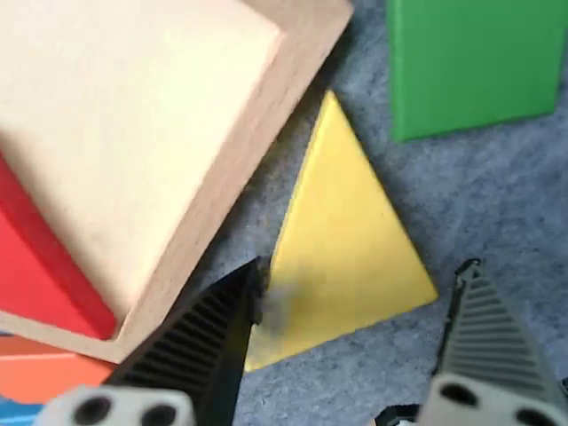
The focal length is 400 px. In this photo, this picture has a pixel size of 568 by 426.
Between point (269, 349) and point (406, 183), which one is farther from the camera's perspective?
point (269, 349)

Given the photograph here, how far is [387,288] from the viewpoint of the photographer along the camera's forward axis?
0.115m

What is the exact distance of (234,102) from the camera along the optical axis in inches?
3.47

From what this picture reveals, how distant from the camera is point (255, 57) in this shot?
0.083 m

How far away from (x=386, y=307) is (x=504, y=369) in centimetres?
4.3

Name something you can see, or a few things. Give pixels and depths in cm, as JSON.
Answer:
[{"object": "yellow triangle", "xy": [346, 231], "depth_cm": 10.4}, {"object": "red triangle", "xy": [40, 266], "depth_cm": 10.4}]

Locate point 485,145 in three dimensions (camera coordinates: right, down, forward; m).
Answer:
(0.050, -0.016, 0.099)

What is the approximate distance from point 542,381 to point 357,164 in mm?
56

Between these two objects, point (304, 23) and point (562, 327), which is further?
point (562, 327)

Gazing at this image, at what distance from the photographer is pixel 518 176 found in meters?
0.104

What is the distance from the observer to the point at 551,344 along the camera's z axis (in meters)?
0.144

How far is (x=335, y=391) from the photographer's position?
0.154m

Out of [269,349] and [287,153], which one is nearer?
[287,153]

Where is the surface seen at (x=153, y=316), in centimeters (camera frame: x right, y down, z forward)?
(-3.8, 3.0, 11.8)

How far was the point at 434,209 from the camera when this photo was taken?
0.109 meters

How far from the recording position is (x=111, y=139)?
93mm

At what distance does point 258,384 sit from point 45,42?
0.418 ft

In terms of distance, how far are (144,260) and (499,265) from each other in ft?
0.342
